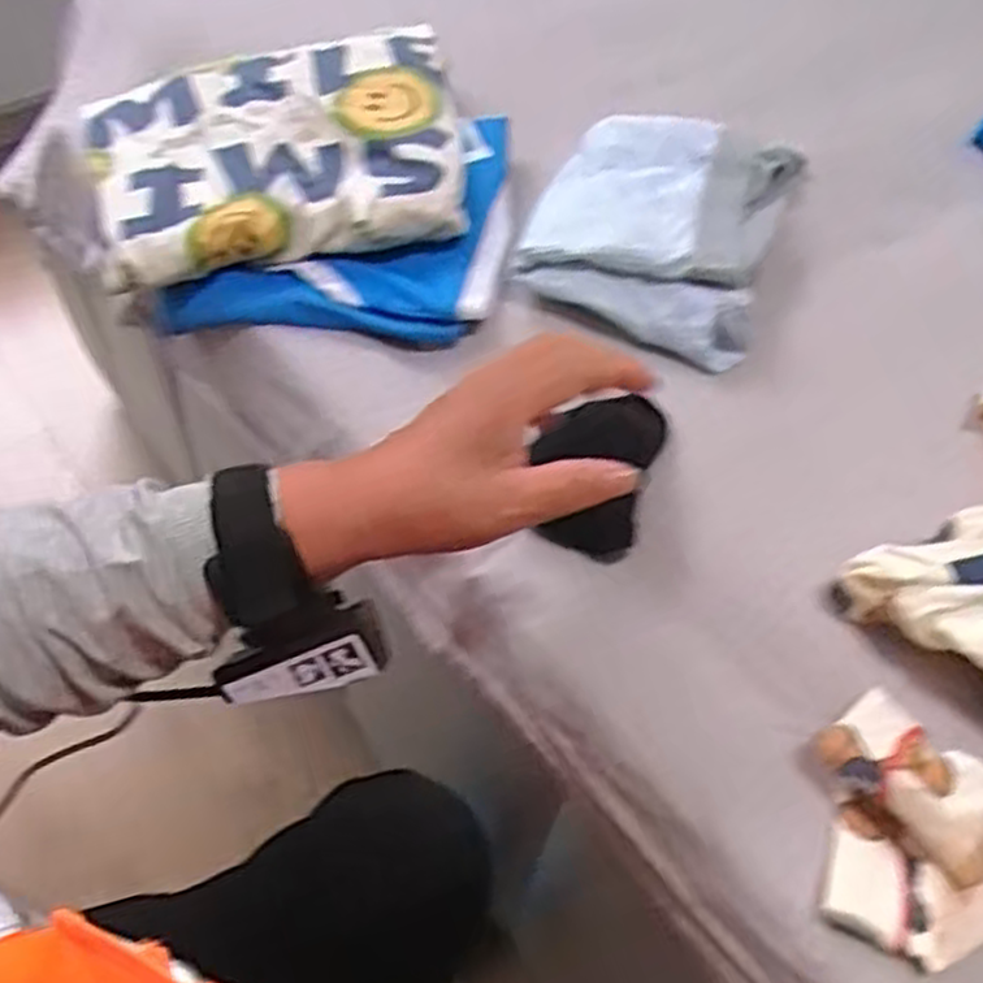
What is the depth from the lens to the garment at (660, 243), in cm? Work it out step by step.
Edge pixels: (517, 241), (750, 319)
Physical size across the view ≈ 16.6 cm
Size in pixels = √((750 − 517)² + (319 − 241)²) = 246 px
Focal length ≈ 930 px
Depth = focal length × physical size ÷ size in pixels = 930 × 16.6 ÷ 246 = 62.8 cm
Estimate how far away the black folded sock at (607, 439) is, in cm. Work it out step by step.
Edge pixels: (601, 398), (601, 563)
Physical size across the view ≈ 9.0 cm
Size in pixels = 563 − 398 = 165 px
Depth = focal length × physical size ÷ size in pixels = 930 × 9.0 ÷ 165 = 50.7 cm
